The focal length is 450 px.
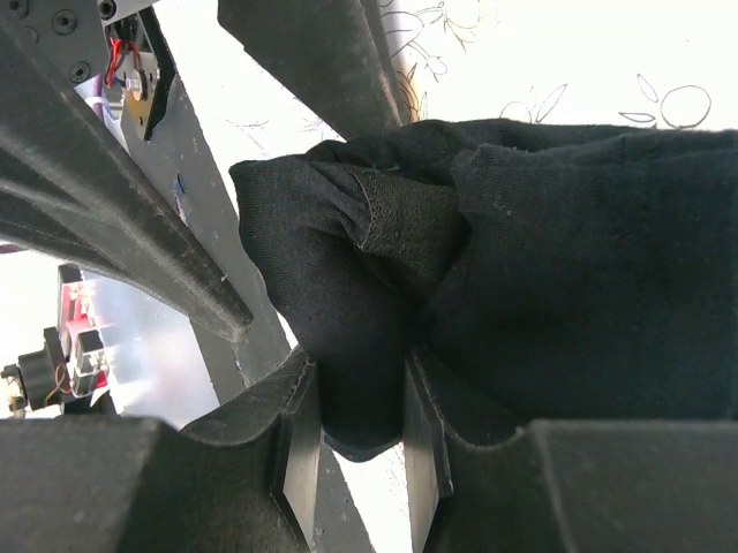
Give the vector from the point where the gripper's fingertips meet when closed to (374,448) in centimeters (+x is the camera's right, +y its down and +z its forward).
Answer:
(0.3, 2.9, -2.0)

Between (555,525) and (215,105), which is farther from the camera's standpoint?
(215,105)

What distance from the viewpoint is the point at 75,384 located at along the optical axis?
30.84 inches

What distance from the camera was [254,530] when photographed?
0.199ft

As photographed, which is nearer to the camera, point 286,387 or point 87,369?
point 286,387

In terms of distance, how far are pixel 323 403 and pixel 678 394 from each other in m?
0.079

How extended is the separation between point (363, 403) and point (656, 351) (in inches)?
2.72

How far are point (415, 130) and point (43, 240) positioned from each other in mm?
90

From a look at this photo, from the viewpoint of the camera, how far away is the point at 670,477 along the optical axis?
0.032m

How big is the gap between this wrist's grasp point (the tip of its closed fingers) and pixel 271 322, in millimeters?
96

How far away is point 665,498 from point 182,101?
0.972 feet

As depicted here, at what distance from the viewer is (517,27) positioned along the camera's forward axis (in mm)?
107

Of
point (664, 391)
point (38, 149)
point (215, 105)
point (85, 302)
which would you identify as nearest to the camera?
point (38, 149)

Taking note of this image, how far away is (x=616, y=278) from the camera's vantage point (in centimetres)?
9.0

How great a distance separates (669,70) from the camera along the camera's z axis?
0.087m

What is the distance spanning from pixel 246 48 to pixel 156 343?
1.103 feet

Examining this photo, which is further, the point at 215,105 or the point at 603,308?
the point at 215,105

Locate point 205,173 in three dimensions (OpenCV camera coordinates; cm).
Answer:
(-9.4, -6.2, 26.0)

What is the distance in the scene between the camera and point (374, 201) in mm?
95

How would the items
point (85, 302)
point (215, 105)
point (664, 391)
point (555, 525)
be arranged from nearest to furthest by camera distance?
point (555, 525) → point (664, 391) → point (215, 105) → point (85, 302)

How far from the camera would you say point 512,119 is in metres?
0.112

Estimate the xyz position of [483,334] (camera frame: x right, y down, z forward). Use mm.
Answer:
(28, 13, 110)

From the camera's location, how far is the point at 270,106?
19.4 cm

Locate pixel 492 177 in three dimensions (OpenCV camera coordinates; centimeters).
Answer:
(2.6, -2.2, 9.5)

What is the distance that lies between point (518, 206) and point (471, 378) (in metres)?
0.045

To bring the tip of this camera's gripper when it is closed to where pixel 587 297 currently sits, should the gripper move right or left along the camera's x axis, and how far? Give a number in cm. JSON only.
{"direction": "right", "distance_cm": 4.7}

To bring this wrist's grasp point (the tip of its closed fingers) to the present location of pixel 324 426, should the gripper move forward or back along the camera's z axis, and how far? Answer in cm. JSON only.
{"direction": "back", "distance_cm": 2.2}
